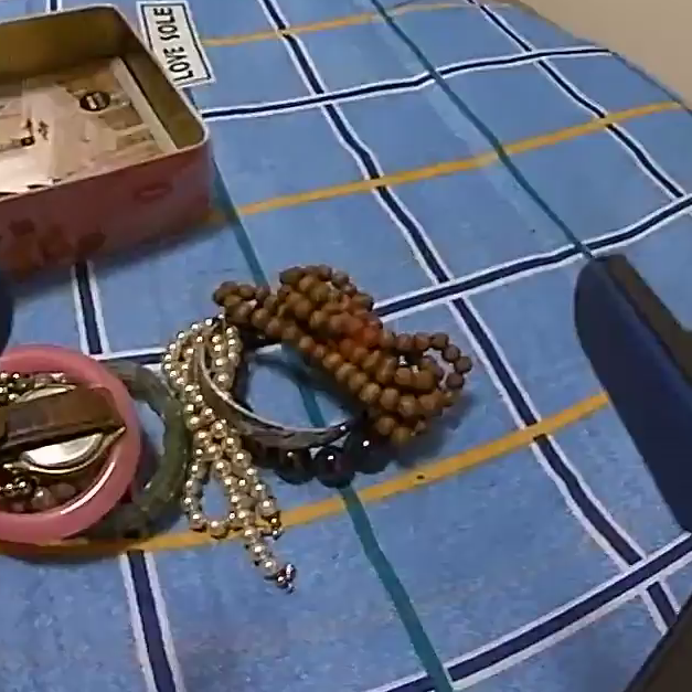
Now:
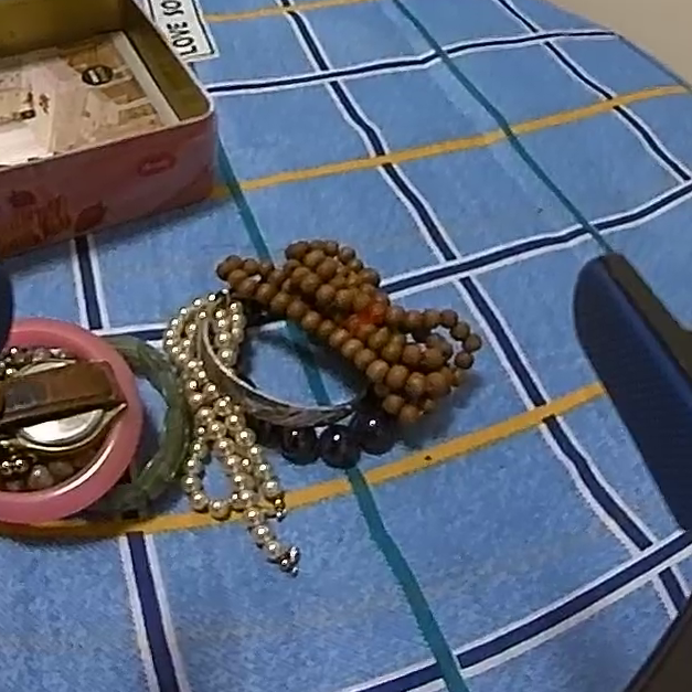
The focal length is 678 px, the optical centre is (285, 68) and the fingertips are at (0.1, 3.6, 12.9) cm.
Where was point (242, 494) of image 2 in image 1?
[239, 514]
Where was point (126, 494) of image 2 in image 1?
[126, 515]
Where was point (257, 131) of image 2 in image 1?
[254, 156]
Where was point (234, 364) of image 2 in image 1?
[230, 388]
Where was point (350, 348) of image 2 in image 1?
[343, 371]
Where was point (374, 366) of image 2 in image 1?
[367, 388]
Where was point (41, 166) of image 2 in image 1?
[41, 193]
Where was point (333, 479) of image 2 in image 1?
[328, 498]
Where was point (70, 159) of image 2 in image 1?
[69, 187]
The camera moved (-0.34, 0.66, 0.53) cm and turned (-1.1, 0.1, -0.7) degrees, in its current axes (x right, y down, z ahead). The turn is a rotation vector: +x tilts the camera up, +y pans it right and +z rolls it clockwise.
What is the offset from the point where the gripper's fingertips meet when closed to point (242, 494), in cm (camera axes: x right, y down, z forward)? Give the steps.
Match in image 1: (239, 514)
Lens distortion: too large to triangulate
Estimated depth ≈ 18.7 cm
Right of the camera ≈ -1.4 cm
Down from the camera ≈ 13.8 cm
From the fingertips = (right, down, depth) - fingertips = (-1.4, 13.8, 18.7) - (0.1, 3.6, 12.9) = (-1.5, 10.2, 5.8) cm
Would the fingertips close on that exact spot? no
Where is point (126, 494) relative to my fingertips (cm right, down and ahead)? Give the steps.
Match in image 1: (126, 515)
Lens distortion: too large to triangulate
Estimated depth ≈ 17.8 cm
Right of the camera ≈ -5.0 cm
Down from the camera ≈ 13.4 cm
From the fingertips = (right, down, depth) - fingertips = (-5.0, 13.4, 17.8) - (0.1, 3.6, 12.9) = (-5.1, 9.8, 4.9) cm
Would the fingertips close on that exact spot? no
